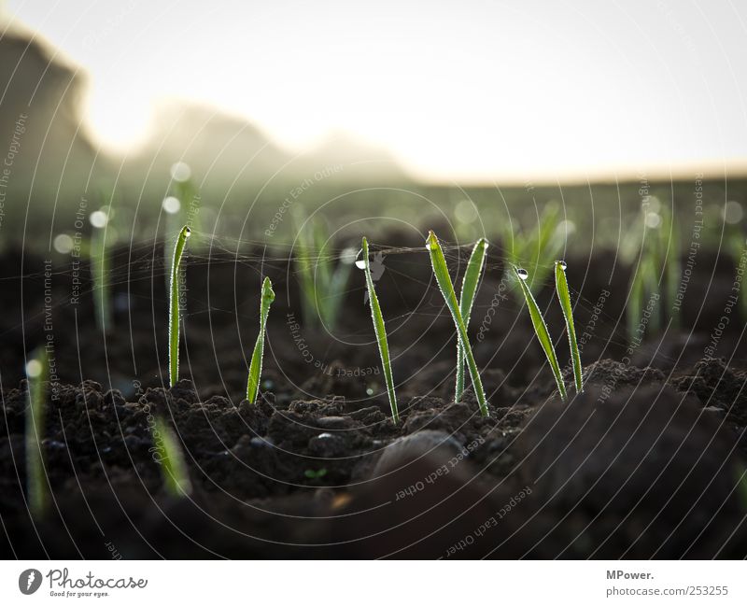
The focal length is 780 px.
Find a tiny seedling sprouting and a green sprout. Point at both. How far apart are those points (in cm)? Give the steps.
Tiny seedling sprouting: at (456, 315), depth ≈ 20.3 cm
Green sprout: at (379, 334), depth ≈ 20.6 cm
Difference in the image plane ≈ 2.1 cm
Depth difference = 20.6 − 20.3 = 0.3 cm
Total distance = √(difference in the image plane² + depth difference²) = √(2.1² + 0.3²) = 2.1 cm
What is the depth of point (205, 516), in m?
0.18
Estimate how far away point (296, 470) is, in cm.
19.6
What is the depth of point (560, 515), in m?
0.18
